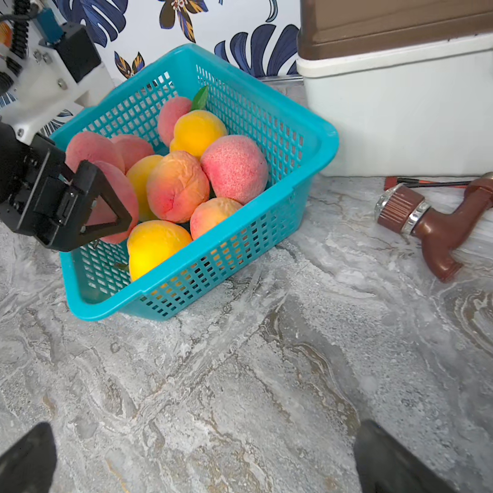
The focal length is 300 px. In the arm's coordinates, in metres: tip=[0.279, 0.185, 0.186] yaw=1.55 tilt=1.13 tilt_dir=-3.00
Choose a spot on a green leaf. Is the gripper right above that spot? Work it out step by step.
Green leaf: pixel (199, 104)
Going straight down, the gripper lands at: (285, 481)
Offset right in the picture ≈ -0.048 m
Offset up in the picture ≈ 0.396 m
Picture right, in the arm's axes = (cos(yaw), sin(yaw)) = (cos(1.55), sin(1.55)) = (0.021, 1.000)
Picture up, in the arm's axes = (-sin(yaw), cos(yaw)) = (-1.000, 0.021)
Move = offset right * picture right + offset up * picture up = -0.048 * (0.021, 1.000) + 0.396 * (-1.000, 0.021) = (-0.397, -0.040) m
Goal = tip + move = (0.279, 0.185) + (-0.397, -0.040) = (-0.118, 0.145) m
Length of the move = sqrt((-0.397)^2 + (-0.040)^2) = 0.399 m
Lined up (within 0.02 m)? 0.399 >= 0.02, so no
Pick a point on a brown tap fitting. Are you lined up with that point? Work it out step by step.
Brown tap fitting: pixel (404, 212)
Going straight down, the gripper lands at: (285, 481)
Offset right in the picture ≈ 0.137 m
Offset up in the picture ≈ 0.183 m
Picture right, in the arm's axes = (cos(yaw), sin(yaw)) = (cos(1.55), sin(1.55)) = (0.021, 1.000)
Picture up, in the arm's axes = (-sin(yaw), cos(yaw)) = (-1.000, 0.021)
Move = offset right * picture right + offset up * picture up = 0.137 * (0.021, 1.000) + 0.183 * (-1.000, 0.021) = (-0.180, 0.141) m
Goal = tip + move = (0.279, 0.185) + (-0.180, 0.141) = (0.099, 0.326) m
Length of the move = sqrt((-0.180)^2 + 0.141^2) = 0.229 m
Lined up (within 0.02 m)? 0.229 >= 0.02, so no
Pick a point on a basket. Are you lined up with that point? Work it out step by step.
Basket: pixel (295, 138)
Going straight down, the gripper lands at: (285, 481)
Offset right in the picture ≈ 0.058 m
Offset up in the picture ≈ 0.247 m
Picture right, in the arm's axes = (cos(yaw), sin(yaw)) = (cos(1.55), sin(1.55)) = (0.021, 1.000)
Picture up, in the arm's axes = (-sin(yaw), cos(yaw)) = (-1.000, 0.021)
Move = offset right * picture right + offset up * picture up = 0.058 * (0.021, 1.000) + 0.247 * (-1.000, 0.021) = (-0.246, 0.063) m
Goal = tip + move = (0.279, 0.185) + (-0.246, 0.063) = (0.033, 0.248) m
Length of the move = sqrt((-0.246)^2 + 0.063^2) = 0.254 m
Lined up (within 0.02 m)? 0.254 >= 0.02, so no
